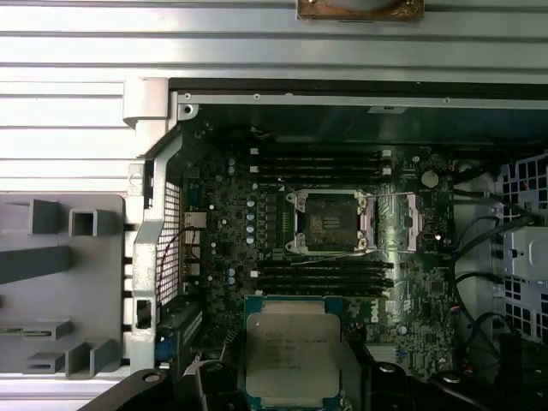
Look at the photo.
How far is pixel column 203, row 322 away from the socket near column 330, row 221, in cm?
18 cm
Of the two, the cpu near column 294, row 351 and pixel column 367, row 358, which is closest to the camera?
pixel column 367, row 358
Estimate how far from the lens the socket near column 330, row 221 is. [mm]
388 mm
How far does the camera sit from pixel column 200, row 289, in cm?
38 cm
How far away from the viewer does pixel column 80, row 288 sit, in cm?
40 cm
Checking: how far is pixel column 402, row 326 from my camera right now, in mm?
382 mm
